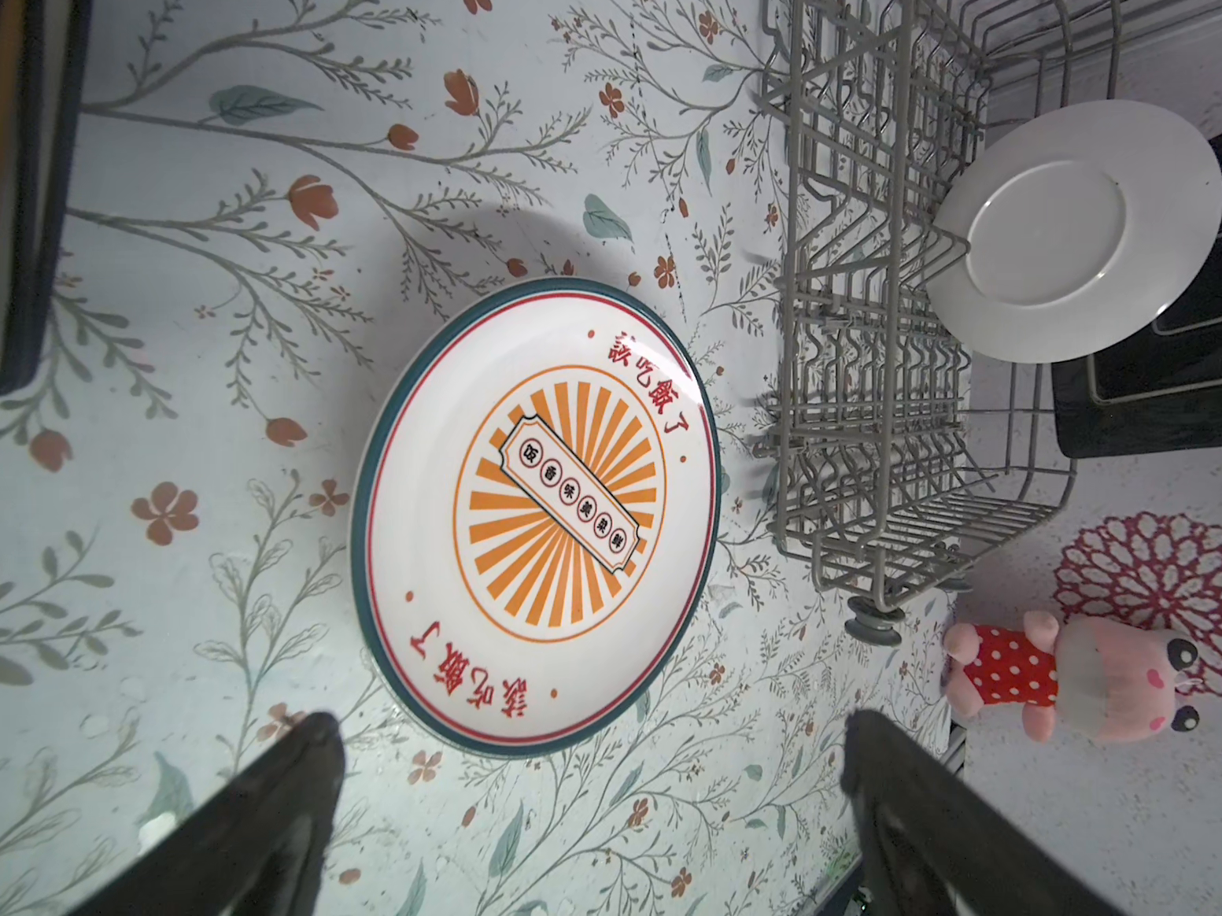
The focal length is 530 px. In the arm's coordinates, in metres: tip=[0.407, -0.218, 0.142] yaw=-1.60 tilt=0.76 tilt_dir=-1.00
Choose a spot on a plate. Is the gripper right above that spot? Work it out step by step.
Plate: pixel (537, 485)
Going straight down, the gripper lands at: (414, 581)
Offset right in the picture ~ 0.051 m
Offset up in the picture ~ 0.026 m
Picture right, in the arm's axes = (cos(yaw), sin(yaw)) = (cos(-1.60), sin(-1.60)) = (-0.029, -1.000)
Picture up, in the arm's axes = (-sin(yaw), cos(yaw)) = (1.000, -0.029)
Move = offset right * picture right + offset up * picture up = 0.051 * (-0.029, -1.000) + 0.026 * (1.000, -0.029) = (0.025, -0.052) m
Target = tip + move = (0.407, -0.218) + (0.025, -0.052) = (0.432, -0.270) m
Distance to move = sqrt(0.025**2 + (-0.052)**2) = 0.058 m
Lined up (within 0.02 m)? 0.058 >= 0.02, so no
